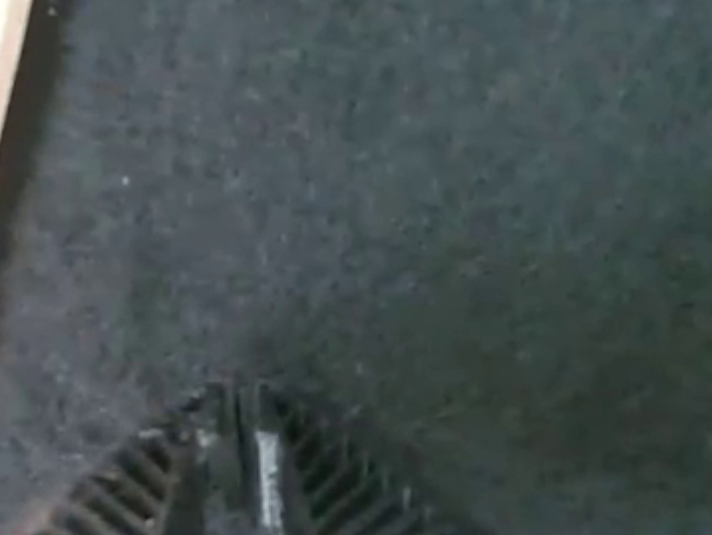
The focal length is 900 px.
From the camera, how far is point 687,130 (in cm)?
11.2

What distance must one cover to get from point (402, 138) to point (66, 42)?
0.041 metres

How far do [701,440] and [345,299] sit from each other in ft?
0.175

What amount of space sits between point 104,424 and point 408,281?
46mm

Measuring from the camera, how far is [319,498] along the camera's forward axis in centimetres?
10.2

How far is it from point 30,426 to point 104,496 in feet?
0.096

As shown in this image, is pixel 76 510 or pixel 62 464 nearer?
pixel 76 510

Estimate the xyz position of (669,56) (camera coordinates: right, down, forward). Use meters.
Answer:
(0.037, -0.025, 0.109)

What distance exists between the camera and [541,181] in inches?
4.47

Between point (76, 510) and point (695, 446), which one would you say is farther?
point (695, 446)

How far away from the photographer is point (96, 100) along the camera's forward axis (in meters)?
0.107

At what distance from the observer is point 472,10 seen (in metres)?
0.106

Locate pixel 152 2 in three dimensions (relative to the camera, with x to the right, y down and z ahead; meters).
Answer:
(-0.024, -0.031, 0.104)

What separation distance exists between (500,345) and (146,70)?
2.26 inches

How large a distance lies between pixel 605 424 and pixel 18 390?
80mm

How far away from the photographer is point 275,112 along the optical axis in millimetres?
109

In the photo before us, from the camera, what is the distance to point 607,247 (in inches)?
4.60

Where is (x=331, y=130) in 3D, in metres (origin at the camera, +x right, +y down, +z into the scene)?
(-0.003, -0.017, 0.110)

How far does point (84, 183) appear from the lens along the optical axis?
11.1cm

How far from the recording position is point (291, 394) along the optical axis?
0.121m
